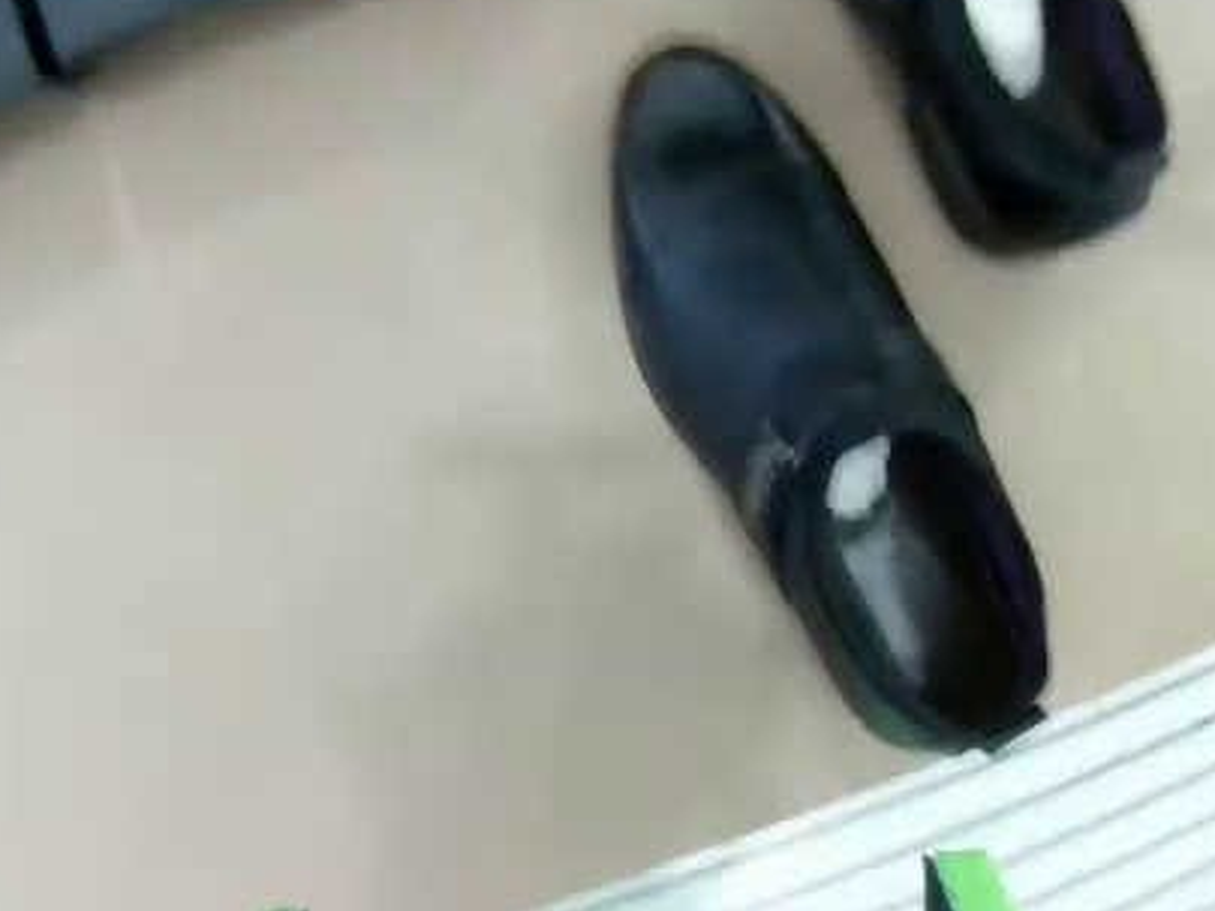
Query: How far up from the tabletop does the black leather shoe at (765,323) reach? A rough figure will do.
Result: Its top is 10 cm up.
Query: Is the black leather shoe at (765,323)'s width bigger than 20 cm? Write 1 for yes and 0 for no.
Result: 0
